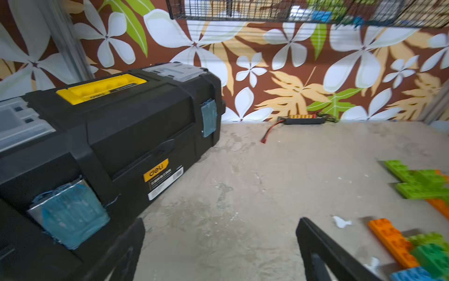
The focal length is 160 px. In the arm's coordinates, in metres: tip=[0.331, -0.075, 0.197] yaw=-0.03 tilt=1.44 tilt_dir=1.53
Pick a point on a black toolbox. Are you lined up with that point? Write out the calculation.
Black toolbox: pixel (121, 122)
Where the gripper would land if lowered straight down: below the picture
Gap right in the picture ≈ -0.130 m
Gap up in the picture ≈ 0.128 m
Picture right, in the arm's axes = (cos(yaw), sin(yaw)) = (cos(-0.03), sin(-0.03)) = (1.000, -0.030)
Picture up, in the arm's axes = (-sin(yaw), cos(yaw)) = (0.030, 1.000)
Move = gap right × picture right + gap up × picture up = -0.130 × (1.000, -0.030) + 0.128 × (0.030, 1.000) = (-0.126, 0.132) m
Target = tip + move = (0.331, -0.075) + (-0.126, 0.132) = (0.205, 0.057) m
Distance to move = √((-0.126)² + 0.132²) = 0.182 m
Lined up (within 0.02 m)? 0.182 ≥ 0.02, so no
